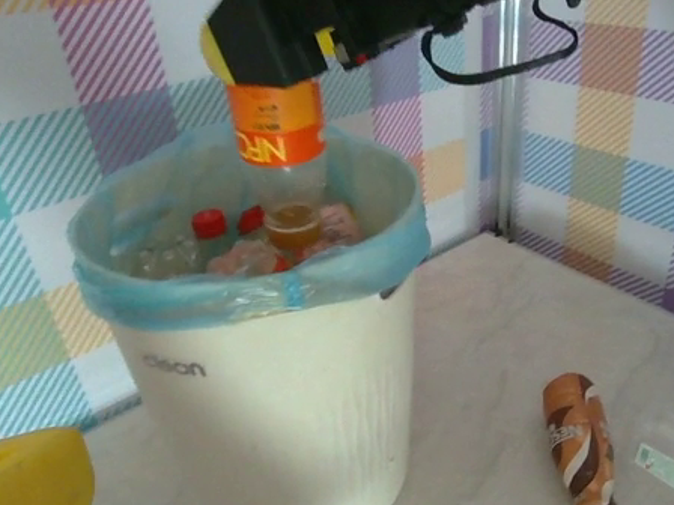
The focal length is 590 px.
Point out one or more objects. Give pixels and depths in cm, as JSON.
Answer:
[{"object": "bin", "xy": [286, 429], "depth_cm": 43.3}, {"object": "orange-labelled bottle", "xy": [279, 148], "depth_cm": 35.6}]

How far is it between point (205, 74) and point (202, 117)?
0.047 m

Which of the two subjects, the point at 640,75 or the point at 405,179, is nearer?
the point at 405,179

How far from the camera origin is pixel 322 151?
0.378 m

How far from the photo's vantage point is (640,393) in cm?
63.1

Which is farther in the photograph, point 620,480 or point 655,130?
point 655,130

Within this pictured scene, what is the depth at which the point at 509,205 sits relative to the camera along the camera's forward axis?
0.990 meters

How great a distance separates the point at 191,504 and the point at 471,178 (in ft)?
2.125

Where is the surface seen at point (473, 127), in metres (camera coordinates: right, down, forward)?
(0.215, -0.198, 0.913)

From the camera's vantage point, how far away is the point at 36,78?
550 mm

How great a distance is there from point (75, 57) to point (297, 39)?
0.353m

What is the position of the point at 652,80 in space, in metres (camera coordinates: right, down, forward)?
(0.408, -0.223, 0.727)

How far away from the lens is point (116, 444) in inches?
25.90

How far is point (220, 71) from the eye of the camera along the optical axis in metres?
0.320

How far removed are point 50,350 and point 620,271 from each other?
0.771 m

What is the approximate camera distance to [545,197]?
94.2 centimetres

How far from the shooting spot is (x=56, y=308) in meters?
0.639

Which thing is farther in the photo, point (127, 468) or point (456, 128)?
point (456, 128)
